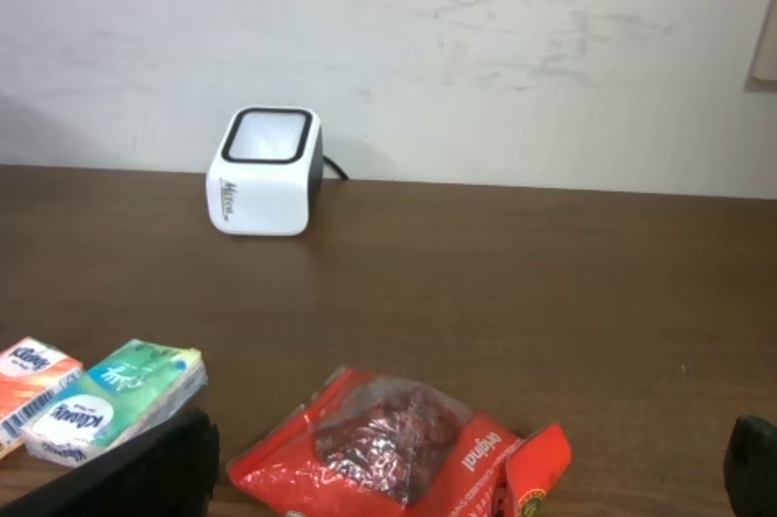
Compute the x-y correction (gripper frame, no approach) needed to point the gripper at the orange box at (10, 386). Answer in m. 0.247 metres left, 0.115 metres down.
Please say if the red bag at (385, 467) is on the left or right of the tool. Left.
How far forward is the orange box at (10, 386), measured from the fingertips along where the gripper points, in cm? 15.1 centimetres.
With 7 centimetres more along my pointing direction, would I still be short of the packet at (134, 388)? Yes.
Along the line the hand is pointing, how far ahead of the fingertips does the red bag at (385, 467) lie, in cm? 11.0 centimetres.
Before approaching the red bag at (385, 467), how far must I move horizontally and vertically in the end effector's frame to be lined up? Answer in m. 0.040 metres left, 0.126 metres down.
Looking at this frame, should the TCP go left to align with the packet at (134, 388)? Yes.
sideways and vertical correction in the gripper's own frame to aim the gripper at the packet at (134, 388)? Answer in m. 0.183 metres left, 0.119 metres down.
